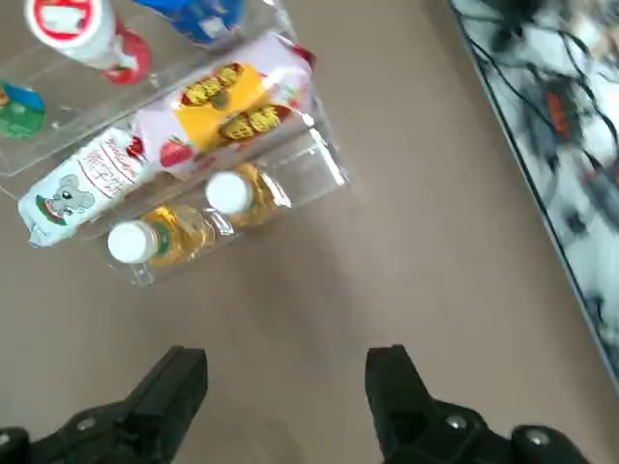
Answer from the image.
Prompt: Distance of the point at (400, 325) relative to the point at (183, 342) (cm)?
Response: 30.0cm

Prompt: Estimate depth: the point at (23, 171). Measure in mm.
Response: 364mm

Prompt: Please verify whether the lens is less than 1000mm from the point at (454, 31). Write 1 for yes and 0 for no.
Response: 1

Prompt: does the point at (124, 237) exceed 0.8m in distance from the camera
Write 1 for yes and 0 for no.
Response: 0

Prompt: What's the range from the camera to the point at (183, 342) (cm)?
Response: 51.8cm

